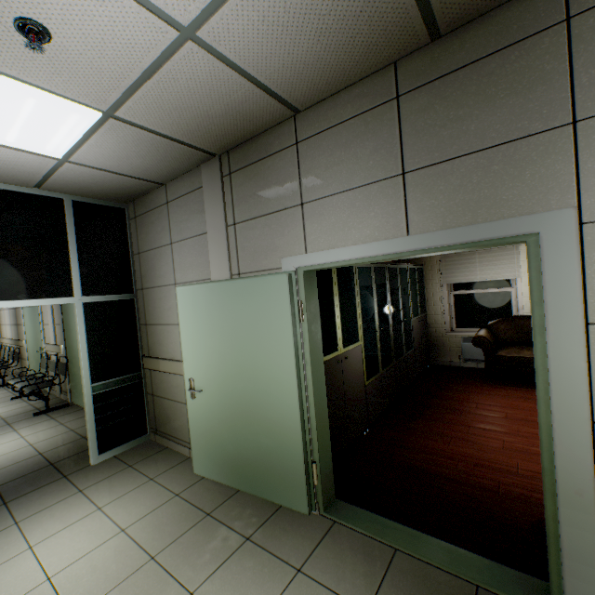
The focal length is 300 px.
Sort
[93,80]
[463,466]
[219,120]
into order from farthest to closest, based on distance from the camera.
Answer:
[463,466]
[219,120]
[93,80]

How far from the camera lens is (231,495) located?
9.34 feet

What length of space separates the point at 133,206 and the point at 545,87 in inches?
170

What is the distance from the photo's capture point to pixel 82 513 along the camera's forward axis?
2783mm

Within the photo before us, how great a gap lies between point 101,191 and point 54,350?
4826 mm

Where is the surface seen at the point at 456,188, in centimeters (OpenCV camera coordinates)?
(94, -64, 175)

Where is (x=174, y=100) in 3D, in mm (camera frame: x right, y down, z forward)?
(-856, -1366, 2066)

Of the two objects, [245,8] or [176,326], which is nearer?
[245,8]

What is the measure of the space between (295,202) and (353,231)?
1.98 ft

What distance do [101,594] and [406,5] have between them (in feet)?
13.0

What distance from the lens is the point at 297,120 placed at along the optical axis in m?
2.38

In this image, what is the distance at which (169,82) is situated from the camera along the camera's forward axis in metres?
1.89

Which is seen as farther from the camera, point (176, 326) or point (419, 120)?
point (176, 326)

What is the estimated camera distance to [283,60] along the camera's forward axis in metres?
1.79

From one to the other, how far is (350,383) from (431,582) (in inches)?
71.9

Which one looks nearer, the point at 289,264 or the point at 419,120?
the point at 419,120

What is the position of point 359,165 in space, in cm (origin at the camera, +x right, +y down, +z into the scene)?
(44, -93, 210)

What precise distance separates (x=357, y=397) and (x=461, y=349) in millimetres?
3683

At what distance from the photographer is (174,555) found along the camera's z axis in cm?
224

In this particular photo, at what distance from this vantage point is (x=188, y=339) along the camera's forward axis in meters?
3.13

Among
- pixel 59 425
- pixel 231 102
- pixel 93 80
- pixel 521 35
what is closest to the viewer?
pixel 521 35

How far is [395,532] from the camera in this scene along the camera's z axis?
7.34ft

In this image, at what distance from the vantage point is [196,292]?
119 inches
